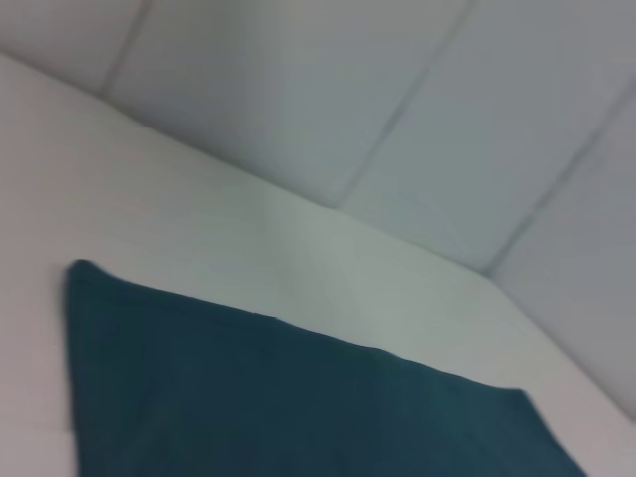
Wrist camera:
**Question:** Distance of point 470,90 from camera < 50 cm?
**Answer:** Nope

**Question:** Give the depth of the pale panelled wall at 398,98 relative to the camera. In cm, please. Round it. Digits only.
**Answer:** 93

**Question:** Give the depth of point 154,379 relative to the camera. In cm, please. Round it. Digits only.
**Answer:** 38

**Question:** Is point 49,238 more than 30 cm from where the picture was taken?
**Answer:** Yep

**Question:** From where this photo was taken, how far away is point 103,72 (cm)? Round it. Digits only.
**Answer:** 79

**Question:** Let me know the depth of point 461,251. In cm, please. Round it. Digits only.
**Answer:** 114

